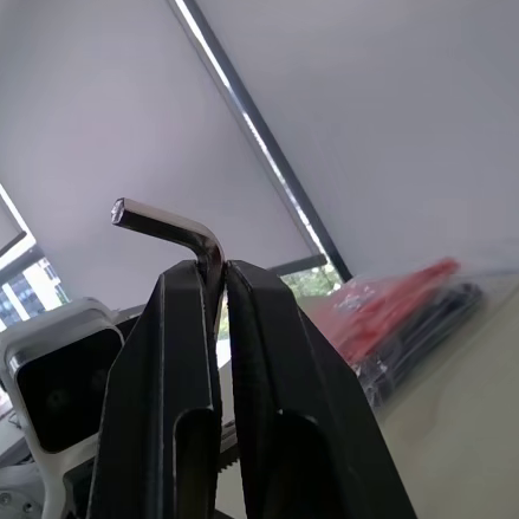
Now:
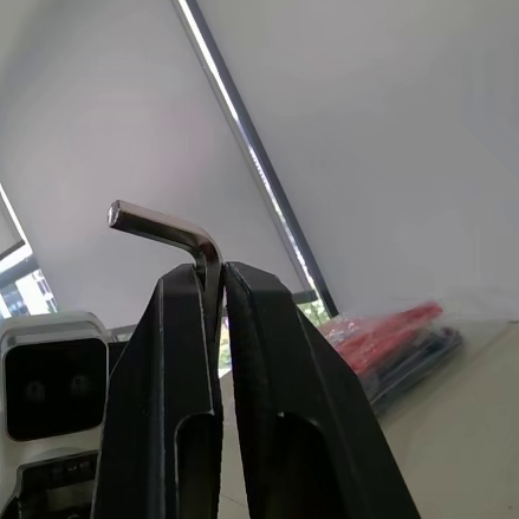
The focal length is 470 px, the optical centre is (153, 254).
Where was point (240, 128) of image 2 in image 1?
[232, 95]
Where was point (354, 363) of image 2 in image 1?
[373, 330]
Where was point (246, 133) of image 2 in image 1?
[239, 99]
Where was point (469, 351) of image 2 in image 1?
[491, 305]
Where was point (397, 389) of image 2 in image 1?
[420, 351]
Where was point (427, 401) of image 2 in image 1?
[452, 360]
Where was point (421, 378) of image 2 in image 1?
[443, 337]
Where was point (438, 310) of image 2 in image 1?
[455, 266]
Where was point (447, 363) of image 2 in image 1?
[468, 319]
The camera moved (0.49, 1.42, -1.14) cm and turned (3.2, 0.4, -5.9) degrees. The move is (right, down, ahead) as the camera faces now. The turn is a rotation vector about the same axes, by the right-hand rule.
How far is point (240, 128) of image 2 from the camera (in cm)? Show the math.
Same point in image 1: (232, 95)
Lens distortion: small
Without the rotation = (232, 95) rotated by (-3.2, -0.4, 5.9) degrees = (242, 132)
Shift in y = 132 - 128 = 4 px, too small to triangulate
Depth by eye ≈ 113.8 cm
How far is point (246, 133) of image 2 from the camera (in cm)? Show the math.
Same point in image 1: (239, 99)
Lens distortion: small
Without the rotation = (239, 99) rotated by (-3.2, -0.4, 5.9) degrees = (248, 137)
Shift in y = 137 - 133 = 4 px, too small to triangulate
Depth by eye ≈ 113.3 cm
